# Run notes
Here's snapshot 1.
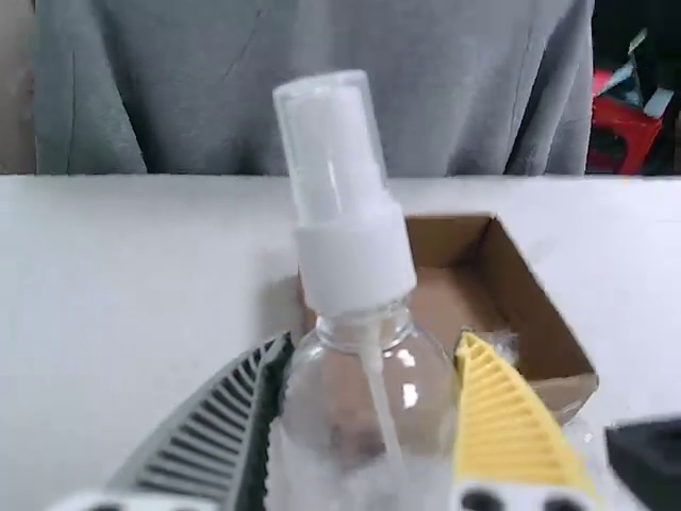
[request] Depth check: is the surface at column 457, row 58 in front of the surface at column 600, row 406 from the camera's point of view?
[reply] no
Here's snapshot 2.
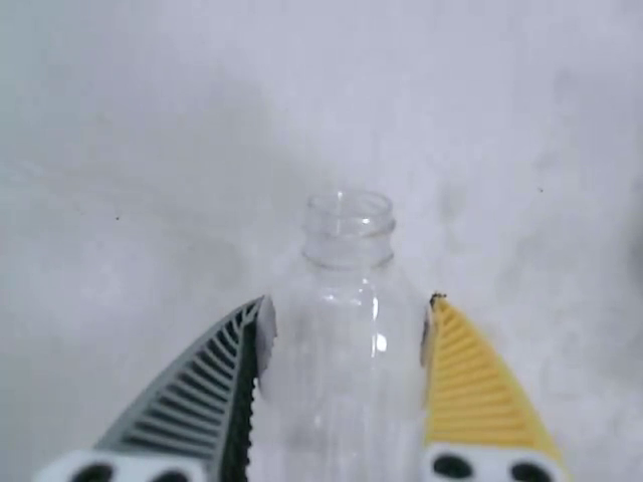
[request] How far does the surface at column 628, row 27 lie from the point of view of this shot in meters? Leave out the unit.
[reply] 0.152
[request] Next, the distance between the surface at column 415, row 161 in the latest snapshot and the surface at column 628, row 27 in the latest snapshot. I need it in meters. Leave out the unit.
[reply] 0.084
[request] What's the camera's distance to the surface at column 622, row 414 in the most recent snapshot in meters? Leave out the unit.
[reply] 0.164
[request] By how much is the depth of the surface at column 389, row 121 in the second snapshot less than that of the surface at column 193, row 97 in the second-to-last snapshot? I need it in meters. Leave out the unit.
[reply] 0.328
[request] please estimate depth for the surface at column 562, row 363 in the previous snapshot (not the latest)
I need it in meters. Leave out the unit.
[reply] 0.322
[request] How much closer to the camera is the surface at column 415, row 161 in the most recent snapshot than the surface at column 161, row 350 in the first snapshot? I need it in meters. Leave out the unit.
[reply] 0.172
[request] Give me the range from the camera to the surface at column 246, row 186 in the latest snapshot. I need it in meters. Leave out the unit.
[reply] 0.157
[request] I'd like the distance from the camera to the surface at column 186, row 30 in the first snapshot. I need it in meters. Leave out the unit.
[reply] 0.438
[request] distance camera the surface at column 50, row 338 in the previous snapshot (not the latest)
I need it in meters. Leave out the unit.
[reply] 0.330
